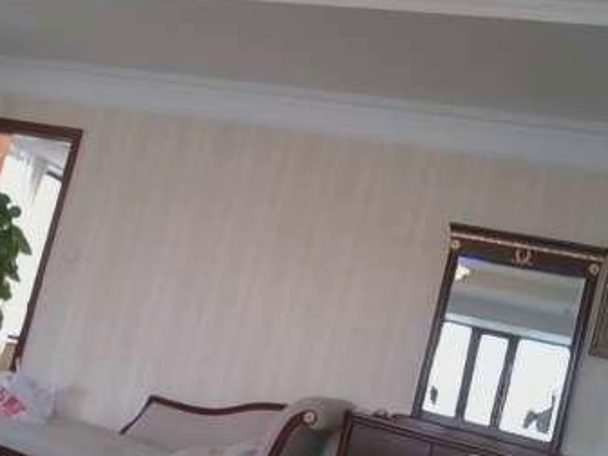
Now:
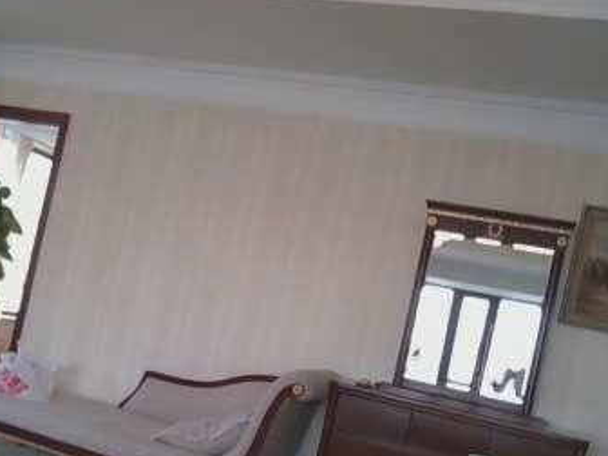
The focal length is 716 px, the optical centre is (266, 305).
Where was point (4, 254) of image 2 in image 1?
[12, 274]
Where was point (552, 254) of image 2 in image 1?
[584, 282]
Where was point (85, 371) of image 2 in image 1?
[87, 395]
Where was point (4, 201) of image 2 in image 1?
[14, 221]
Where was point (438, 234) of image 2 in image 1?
[461, 260]
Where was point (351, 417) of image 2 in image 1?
[366, 449]
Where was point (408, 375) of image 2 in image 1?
[427, 407]
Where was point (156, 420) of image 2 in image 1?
[158, 448]
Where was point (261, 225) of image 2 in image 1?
[275, 246]
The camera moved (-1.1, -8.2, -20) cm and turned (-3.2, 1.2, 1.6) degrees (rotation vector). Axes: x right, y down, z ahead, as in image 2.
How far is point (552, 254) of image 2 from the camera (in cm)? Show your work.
Match in image 1: (584, 282)
Lens distortion: small
Corrected for the turn = (584, 282) rotated by (3.2, -1.2, -1.6) degrees = (566, 234)
Shift in y = 234 - 254 = -20 px
Pixels from centre = 234 - 305 = -71 px
Depth = (focal length * move down - pixels from centre * move ahead) / shift = (716 * (-8.2) - (-71) * (-20)) / (-20) = (-5871.2 - 1420) / (-20) = -7291.2 / (-20) = 364.6 cm
